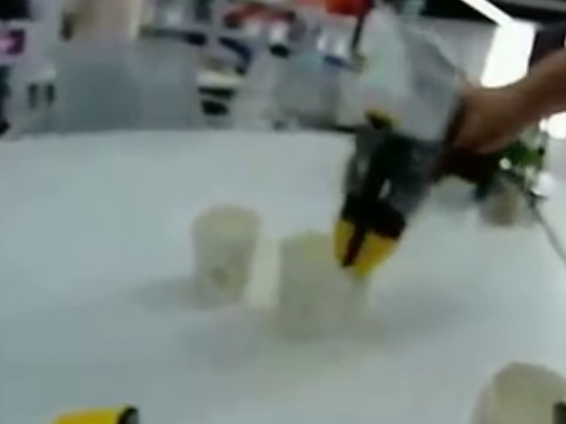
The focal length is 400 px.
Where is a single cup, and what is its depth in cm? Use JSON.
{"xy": [225, 250], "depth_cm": 37.9}
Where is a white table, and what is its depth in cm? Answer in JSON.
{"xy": [74, 342], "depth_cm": 28.1}
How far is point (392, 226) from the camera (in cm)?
32.4
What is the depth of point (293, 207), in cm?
66.9
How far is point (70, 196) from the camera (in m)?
0.53
